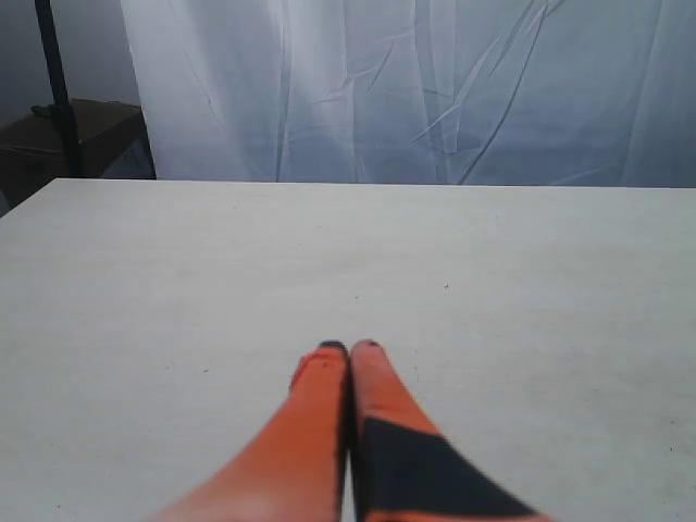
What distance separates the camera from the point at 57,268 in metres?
0.52

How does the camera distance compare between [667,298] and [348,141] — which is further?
[348,141]

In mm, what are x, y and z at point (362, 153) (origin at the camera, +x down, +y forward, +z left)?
(-128, 823, -25)

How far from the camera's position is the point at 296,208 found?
0.64 meters

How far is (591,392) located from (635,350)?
68 millimetres

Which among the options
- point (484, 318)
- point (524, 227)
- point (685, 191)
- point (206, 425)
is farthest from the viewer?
point (685, 191)

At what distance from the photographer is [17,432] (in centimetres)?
34.9

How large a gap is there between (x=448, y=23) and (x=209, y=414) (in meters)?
0.60

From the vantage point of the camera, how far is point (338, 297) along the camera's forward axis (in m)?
0.48

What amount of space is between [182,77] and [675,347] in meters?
0.68

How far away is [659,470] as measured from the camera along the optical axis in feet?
1.06

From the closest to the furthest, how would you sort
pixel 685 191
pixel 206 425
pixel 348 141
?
pixel 206 425 → pixel 685 191 → pixel 348 141

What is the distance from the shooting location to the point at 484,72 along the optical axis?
0.77 meters

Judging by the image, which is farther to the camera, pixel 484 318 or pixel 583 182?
pixel 583 182

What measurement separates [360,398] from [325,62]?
72.3 cm

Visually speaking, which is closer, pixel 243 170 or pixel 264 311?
pixel 264 311

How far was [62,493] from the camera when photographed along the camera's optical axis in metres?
0.31

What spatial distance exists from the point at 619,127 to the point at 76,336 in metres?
0.75

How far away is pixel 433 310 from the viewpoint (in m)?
0.46

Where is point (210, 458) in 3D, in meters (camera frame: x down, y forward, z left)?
(0.135, 0.331, 0.083)

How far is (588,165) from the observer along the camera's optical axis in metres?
0.82

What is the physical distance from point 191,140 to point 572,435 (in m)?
0.65

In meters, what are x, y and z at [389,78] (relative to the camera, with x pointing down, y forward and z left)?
(-0.228, 0.773, -0.063)
